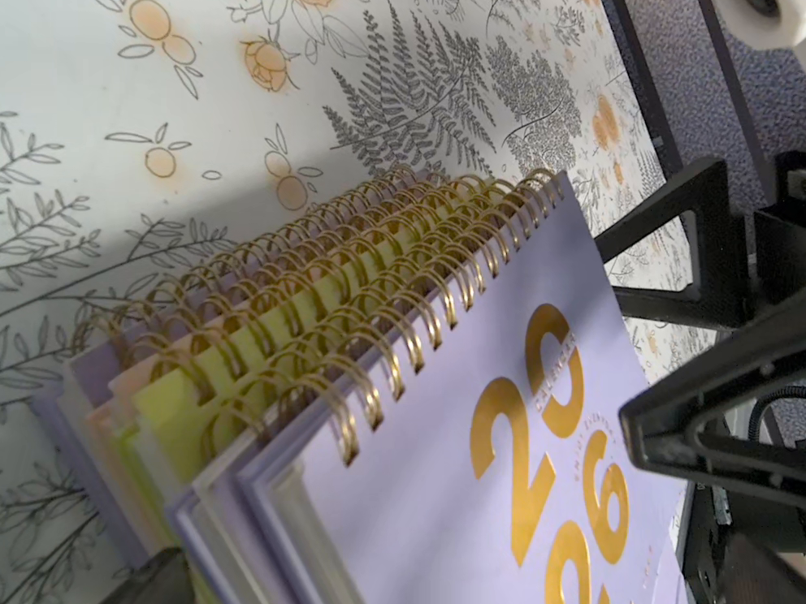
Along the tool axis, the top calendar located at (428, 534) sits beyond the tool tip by 9 millimeters.
